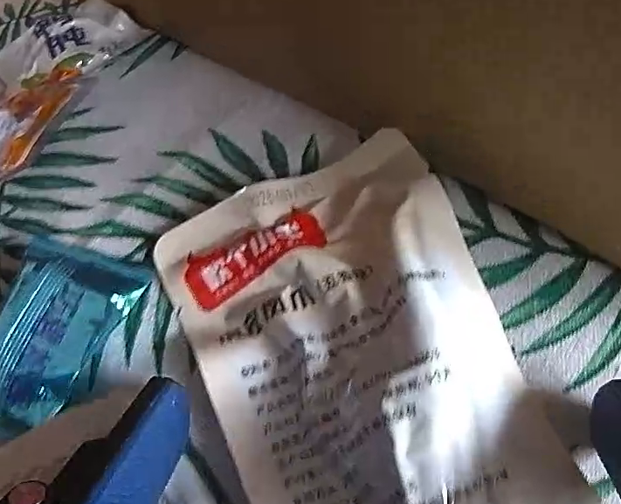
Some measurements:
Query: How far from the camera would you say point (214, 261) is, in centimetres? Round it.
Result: 13 centimetres from the camera.
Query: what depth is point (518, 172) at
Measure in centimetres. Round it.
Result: That's 12 centimetres.
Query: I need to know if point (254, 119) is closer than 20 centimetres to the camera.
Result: Yep
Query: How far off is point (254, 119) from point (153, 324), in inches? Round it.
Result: About 3 inches apart.
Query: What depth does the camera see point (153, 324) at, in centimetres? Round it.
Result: The camera is 13 centimetres from point (153, 324).
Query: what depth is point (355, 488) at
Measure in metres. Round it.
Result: Looks like 0.10 metres.
